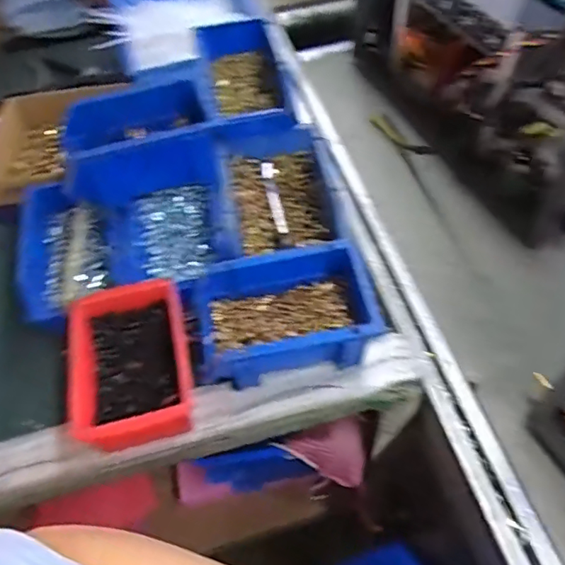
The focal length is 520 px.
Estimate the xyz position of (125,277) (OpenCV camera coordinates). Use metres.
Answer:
(-0.159, -0.005, 0.528)

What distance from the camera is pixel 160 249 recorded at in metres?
0.553

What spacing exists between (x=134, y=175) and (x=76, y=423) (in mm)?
247

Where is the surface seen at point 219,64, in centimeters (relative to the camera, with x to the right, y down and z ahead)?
(-7.7, -27.0, 64.1)

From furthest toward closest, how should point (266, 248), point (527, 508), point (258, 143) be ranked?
point (258, 143)
point (266, 248)
point (527, 508)

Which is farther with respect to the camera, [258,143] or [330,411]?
[258,143]

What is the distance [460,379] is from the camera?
507mm

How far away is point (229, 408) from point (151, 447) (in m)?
0.076

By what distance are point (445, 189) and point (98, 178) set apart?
16.54 inches

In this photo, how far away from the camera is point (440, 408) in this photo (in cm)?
49.0

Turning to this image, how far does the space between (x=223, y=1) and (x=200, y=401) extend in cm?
69.8

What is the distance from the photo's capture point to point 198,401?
0.475 meters

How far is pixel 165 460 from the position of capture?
0.469 metres

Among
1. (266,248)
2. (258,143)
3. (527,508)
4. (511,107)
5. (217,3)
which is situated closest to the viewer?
(527,508)

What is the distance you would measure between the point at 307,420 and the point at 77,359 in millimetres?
217

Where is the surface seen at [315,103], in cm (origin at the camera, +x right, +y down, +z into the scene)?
(5.0, -27.5, 79.6)

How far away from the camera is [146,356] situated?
1.676ft

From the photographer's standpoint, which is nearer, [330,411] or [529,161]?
[330,411]

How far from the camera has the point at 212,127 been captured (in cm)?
53.3

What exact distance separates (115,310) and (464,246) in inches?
15.83

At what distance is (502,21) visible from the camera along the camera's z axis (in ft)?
1.858

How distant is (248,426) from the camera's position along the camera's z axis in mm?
472
